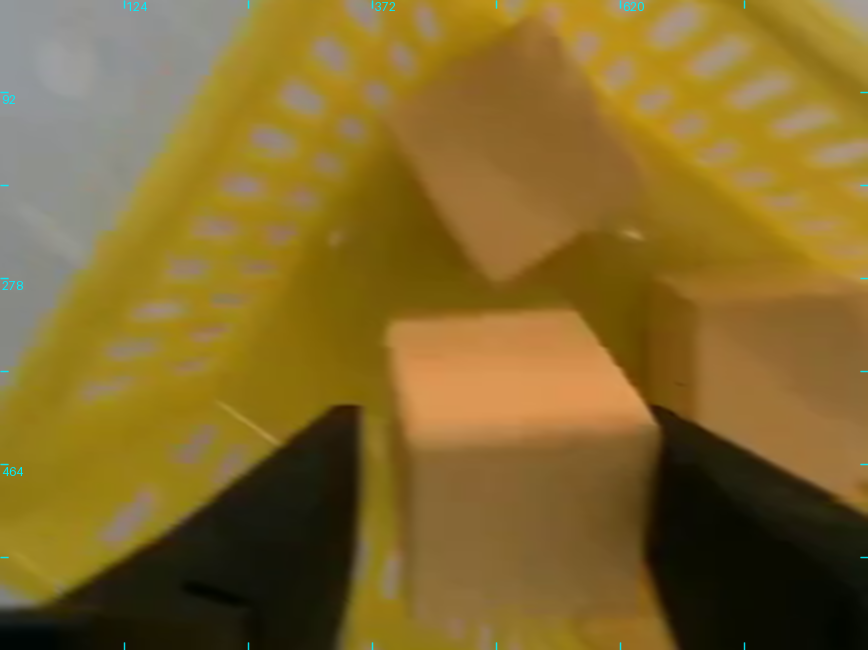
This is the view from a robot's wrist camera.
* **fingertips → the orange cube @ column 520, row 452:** 19 mm
